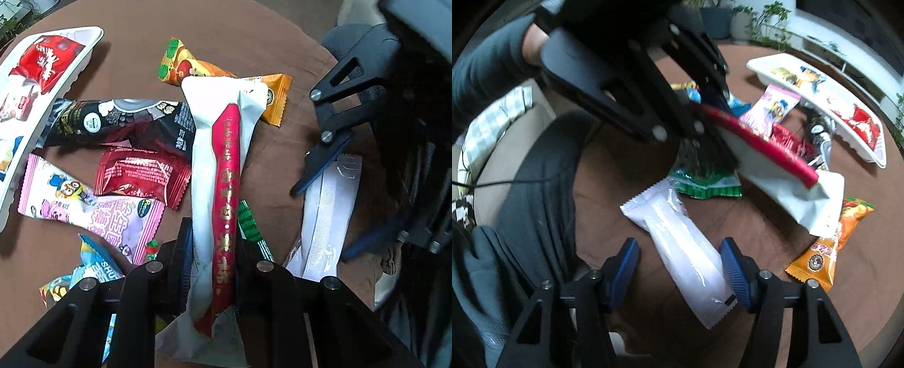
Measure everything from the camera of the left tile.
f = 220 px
Of the brown round table at pixel (145, 11) and the surface at (161, 293), the camera is farther from the brown round table at pixel (145, 11).
Of the surface at (348, 98) and the surface at (173, 336), the camera is farther from the surface at (348, 98).
Of the surface at (327, 135) and the surface at (205, 242), the camera is farther from the surface at (327, 135).
Of the surface at (225, 170) and the surface at (138, 27), the camera is farther from the surface at (138, 27).
